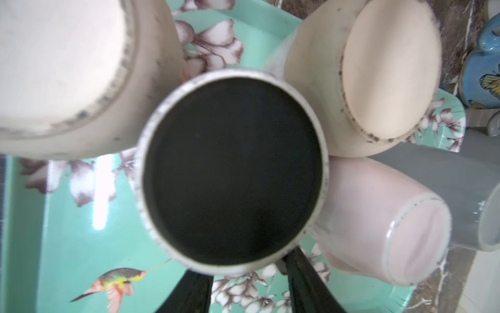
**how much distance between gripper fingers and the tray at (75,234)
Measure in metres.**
About 0.148 metres.

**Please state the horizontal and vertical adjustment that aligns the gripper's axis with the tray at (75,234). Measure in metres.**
Left by 0.141 metres, down by 0.028 metres.

